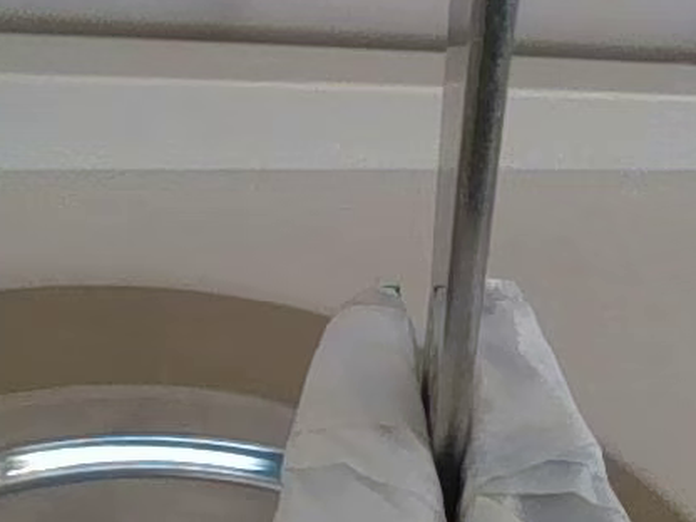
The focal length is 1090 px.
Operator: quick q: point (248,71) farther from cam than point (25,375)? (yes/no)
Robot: yes
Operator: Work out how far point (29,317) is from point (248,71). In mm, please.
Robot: Close to 89 millimetres.
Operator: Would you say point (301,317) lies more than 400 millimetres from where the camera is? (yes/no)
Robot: no
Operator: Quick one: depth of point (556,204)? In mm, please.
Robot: Close to 336 millimetres.
